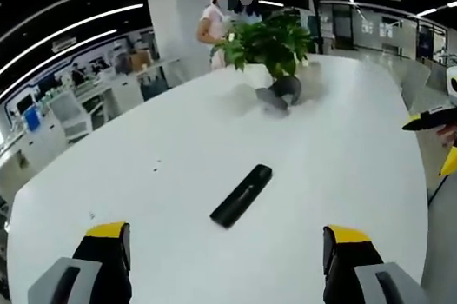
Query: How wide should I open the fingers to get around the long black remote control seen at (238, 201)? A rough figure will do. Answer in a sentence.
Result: My estimate is 4 cm.
